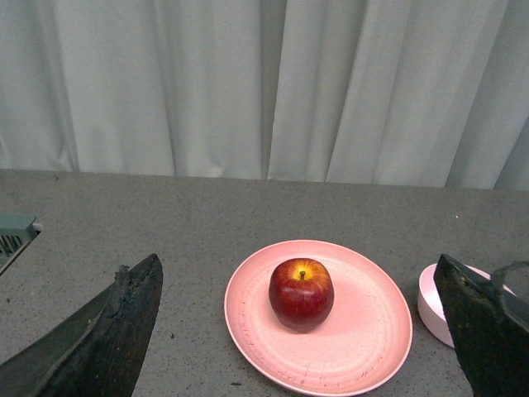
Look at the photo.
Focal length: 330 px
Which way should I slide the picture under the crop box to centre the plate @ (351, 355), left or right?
Left.

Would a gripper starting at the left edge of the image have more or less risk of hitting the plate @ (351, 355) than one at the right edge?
Less.

